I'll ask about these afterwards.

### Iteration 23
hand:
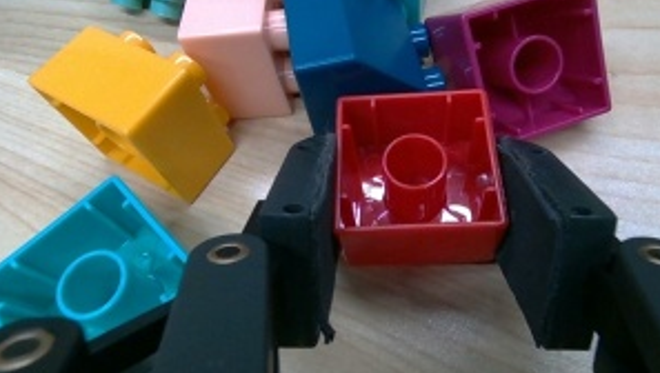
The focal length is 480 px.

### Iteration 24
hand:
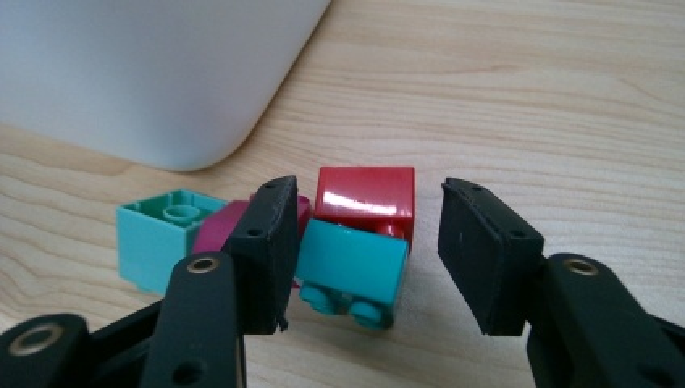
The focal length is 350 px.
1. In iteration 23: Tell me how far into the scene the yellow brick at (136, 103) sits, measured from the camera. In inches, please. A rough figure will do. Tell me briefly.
The yellow brick at (136, 103) sits about 4 in away.
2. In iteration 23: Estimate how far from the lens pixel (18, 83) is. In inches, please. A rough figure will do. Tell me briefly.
The camera is 6 in from pixel (18, 83).
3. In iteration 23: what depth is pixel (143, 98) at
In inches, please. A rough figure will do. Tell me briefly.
Pixel (143, 98) sits about 4 in away.
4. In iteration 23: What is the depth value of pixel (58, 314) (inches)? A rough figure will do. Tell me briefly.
4 in.
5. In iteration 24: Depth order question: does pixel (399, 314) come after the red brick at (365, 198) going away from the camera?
yes
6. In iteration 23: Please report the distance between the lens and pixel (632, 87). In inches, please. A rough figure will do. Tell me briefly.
Somewhere near 5 in.
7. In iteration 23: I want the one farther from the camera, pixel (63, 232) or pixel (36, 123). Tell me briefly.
Pixel (36, 123) is further away.
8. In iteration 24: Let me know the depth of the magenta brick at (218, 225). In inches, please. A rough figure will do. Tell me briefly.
It's 4 in away.
